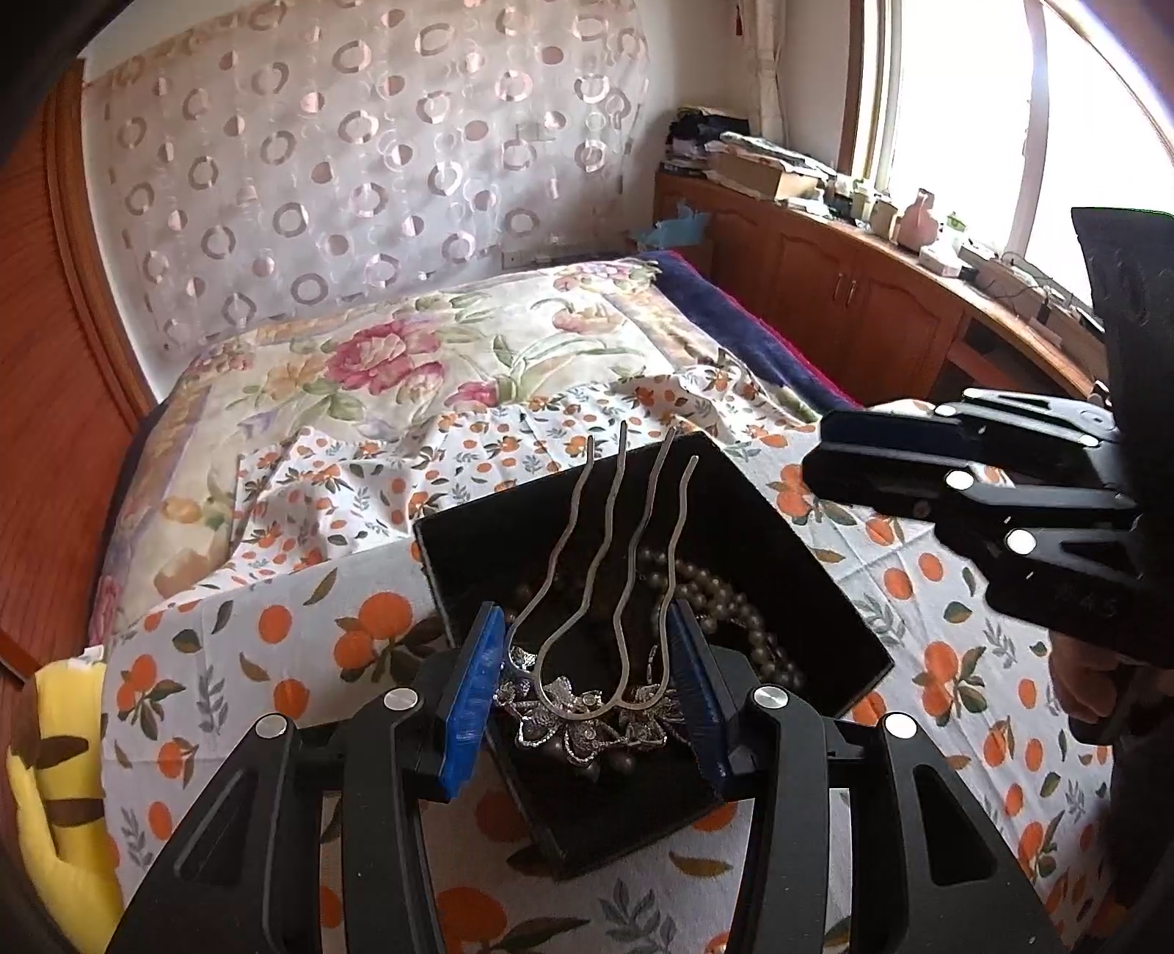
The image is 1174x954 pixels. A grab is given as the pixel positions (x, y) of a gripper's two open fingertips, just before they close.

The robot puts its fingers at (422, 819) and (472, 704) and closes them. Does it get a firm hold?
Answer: No

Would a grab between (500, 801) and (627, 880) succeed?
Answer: No

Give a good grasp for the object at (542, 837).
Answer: [[566, 902], [597, 799]]

